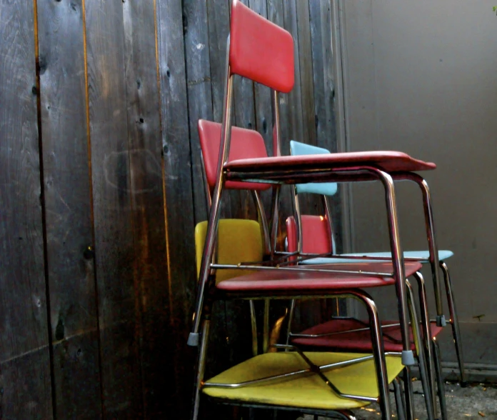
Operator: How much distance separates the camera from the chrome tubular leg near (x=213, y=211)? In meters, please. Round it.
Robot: approx. 1.8 m
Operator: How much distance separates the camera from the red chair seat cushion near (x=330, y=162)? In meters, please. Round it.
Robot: approx. 1.7 m
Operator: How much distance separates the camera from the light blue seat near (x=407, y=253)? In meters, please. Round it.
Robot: approx. 3.0 m
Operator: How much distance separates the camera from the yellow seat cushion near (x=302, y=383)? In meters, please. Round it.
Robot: approx. 1.9 m
